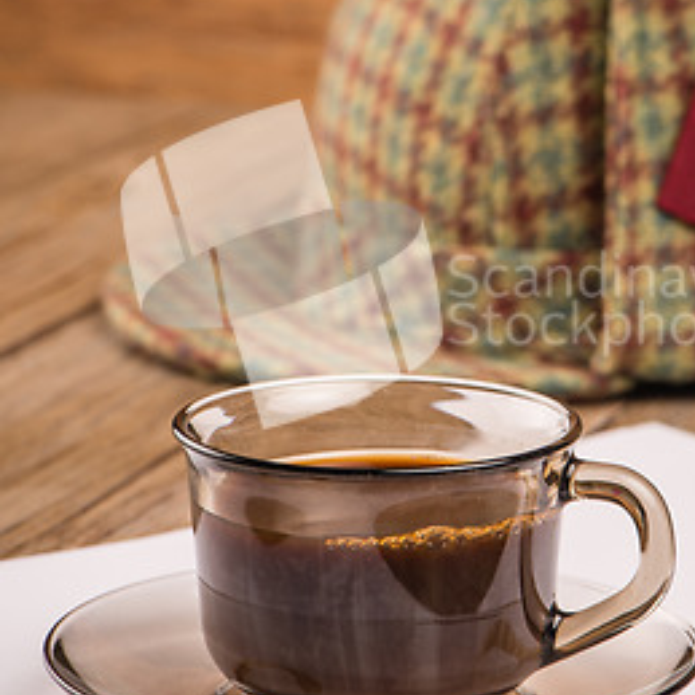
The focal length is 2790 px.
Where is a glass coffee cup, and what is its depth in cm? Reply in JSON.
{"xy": [395, 548], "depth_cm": 56.0}
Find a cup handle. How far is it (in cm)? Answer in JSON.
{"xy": [648, 562], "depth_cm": 60.3}
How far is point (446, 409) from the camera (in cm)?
62.1
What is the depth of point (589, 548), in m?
0.74
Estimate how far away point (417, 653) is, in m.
0.57
